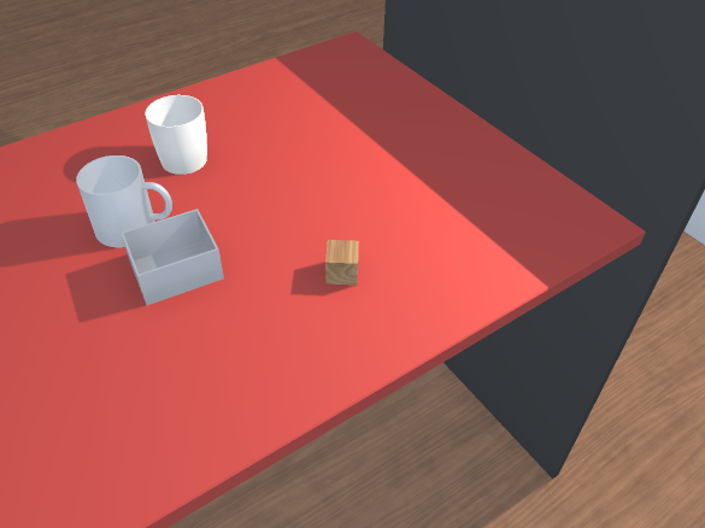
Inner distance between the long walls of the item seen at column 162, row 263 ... 85 mm
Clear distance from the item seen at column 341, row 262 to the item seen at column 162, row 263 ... 143 mm
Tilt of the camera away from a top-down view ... 43 deg
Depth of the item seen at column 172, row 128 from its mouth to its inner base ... 95 mm
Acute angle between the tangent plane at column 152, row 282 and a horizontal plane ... 90 deg
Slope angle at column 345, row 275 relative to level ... 90 deg
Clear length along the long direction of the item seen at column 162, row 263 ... 104 mm
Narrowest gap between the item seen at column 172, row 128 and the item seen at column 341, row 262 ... 295 mm
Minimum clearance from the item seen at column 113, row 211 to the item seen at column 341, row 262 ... 236 mm
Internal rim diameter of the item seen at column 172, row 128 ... 87 mm
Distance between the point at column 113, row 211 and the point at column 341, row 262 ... 326 mm
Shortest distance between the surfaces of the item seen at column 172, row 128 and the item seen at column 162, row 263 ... 152 mm
